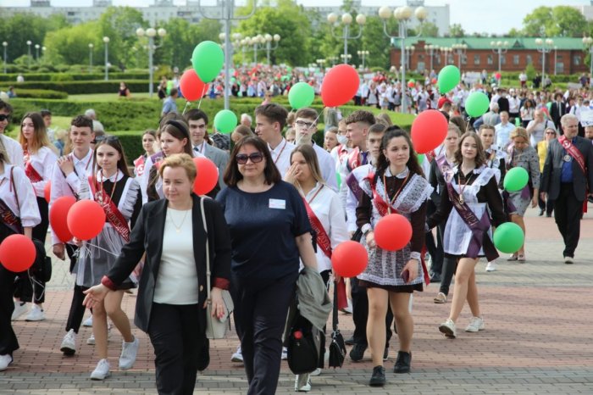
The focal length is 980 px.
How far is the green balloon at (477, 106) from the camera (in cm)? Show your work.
Opposite edges: (476, 91), (476, 117)
Actual size ≈ 30.6 cm
Size in the image = 117 − 91 = 26 px
Distance from the camera = focal length × actual size ÷ size in the image = 980 × 30.6 ÷ 26 = 1153.4 cm
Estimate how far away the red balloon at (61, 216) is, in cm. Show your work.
Opposite edges: (64, 196), (60, 241)
Actual size ≈ 35.3 cm
Size in the image = √((64 − 60)² + (241 − 196)²) = 45 px
Distance from the camera = focal length × actual size ÷ size in the image = 980 × 35.3 ÷ 45 = 768.8 cm
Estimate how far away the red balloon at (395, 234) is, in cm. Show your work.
Opposite edges: (373, 232), (412, 232)
Actual size ≈ 26.6 cm
Size in the image = 412 − 373 = 39 px
Distance from the camera = focal length × actual size ÷ size in the image = 980 × 26.6 ÷ 39 = 668.4 cm
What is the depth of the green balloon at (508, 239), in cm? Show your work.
Opposite edges: (492, 237), (524, 237)
Actual size ≈ 27.7 cm
Size in the image = 524 − 492 = 32 px
Distance from the camera = focal length × actual size ÷ size in the image = 980 × 27.7 ÷ 32 = 848.3 cm
